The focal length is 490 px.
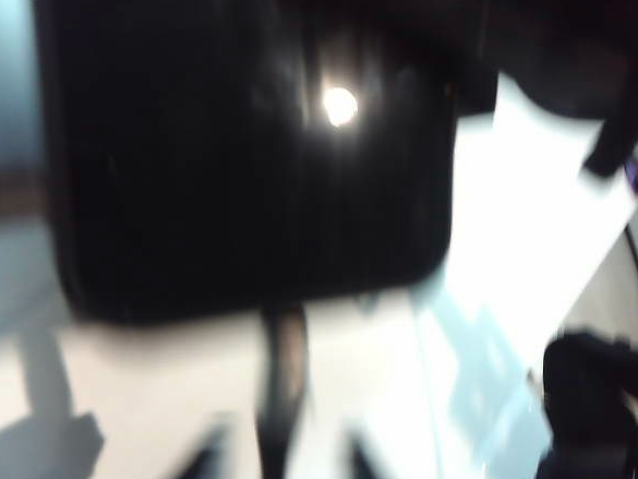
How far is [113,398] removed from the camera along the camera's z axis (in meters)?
0.155

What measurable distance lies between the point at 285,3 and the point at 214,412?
14.2cm

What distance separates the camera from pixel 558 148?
608 mm

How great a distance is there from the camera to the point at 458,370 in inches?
12.34

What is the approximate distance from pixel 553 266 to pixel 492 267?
14.9 cm

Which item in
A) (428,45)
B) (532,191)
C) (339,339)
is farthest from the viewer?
(532,191)

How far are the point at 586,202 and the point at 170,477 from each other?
25.44 inches

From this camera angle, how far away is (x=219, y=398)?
0.597 ft

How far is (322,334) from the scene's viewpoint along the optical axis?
230 mm

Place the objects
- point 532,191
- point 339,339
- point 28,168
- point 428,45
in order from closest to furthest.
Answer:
point 428,45, point 28,168, point 339,339, point 532,191

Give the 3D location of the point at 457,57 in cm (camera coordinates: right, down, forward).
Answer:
(2.8, -3.7, 10.0)

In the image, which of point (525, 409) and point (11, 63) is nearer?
point (11, 63)

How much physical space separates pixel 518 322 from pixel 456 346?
11.2 cm

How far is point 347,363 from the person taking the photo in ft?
0.780

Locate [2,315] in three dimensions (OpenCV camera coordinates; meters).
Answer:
(-0.086, 0.021, 0.138)

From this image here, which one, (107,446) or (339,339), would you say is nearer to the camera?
(107,446)

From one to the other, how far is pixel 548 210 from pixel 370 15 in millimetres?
494

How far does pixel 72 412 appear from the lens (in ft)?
0.477

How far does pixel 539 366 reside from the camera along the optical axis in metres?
0.412

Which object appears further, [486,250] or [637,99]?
[486,250]

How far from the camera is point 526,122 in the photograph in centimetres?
53.6

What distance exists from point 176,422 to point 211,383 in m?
0.018

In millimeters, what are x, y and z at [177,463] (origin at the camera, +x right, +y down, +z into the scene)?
(-46, 73, 165)
